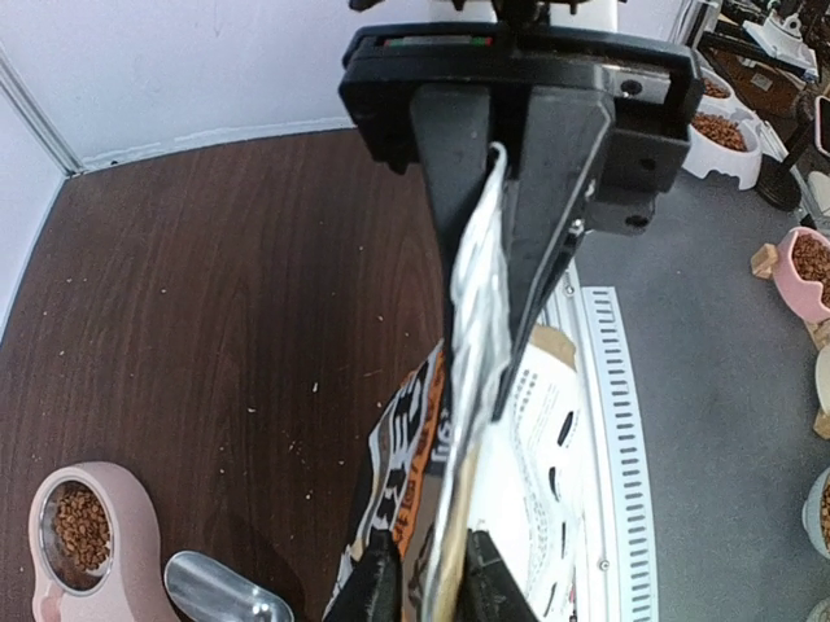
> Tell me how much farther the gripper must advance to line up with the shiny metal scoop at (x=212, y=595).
About 99 millimetres.
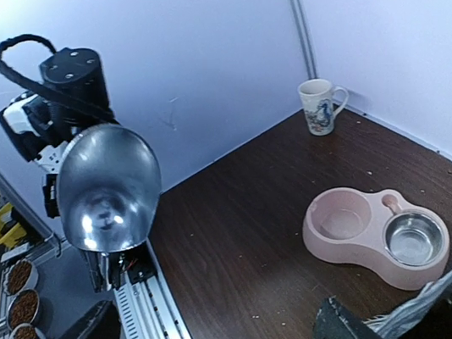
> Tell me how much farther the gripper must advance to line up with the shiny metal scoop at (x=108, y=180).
About 98 millimetres.
